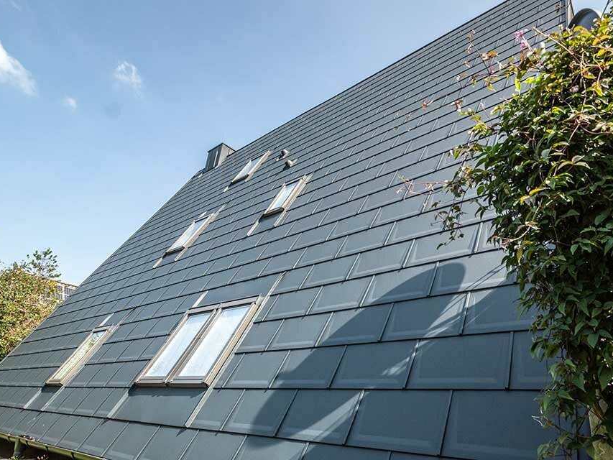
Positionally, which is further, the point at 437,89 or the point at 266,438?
the point at 437,89

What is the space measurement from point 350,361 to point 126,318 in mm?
4487

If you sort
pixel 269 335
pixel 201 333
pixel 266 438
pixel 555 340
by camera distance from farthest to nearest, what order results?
1. pixel 201 333
2. pixel 269 335
3. pixel 266 438
4. pixel 555 340

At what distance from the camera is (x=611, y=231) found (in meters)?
1.02

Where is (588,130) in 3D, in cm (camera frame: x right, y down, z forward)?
(100, -35, 114)

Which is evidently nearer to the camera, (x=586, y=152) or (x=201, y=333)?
(x=586, y=152)

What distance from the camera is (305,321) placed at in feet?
9.56

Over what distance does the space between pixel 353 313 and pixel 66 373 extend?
4747 millimetres

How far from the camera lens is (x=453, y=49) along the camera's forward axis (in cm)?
553

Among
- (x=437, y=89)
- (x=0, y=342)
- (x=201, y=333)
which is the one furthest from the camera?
(x=0, y=342)

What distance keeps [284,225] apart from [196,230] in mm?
2985

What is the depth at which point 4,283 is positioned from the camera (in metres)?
14.6

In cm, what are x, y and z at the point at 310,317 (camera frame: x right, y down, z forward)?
(5, 71, 291)

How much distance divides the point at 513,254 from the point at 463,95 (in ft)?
10.8

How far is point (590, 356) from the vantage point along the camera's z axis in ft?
3.42

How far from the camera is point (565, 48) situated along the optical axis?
4.12ft

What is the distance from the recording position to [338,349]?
2.42 meters

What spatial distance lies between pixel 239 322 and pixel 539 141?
2.98 meters

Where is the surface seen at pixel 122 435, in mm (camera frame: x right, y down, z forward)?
(-1542, 1755, 3227)

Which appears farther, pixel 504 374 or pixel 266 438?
pixel 266 438

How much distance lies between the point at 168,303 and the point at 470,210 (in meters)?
4.12

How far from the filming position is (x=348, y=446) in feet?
5.94

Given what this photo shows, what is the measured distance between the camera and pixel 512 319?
1.77 metres
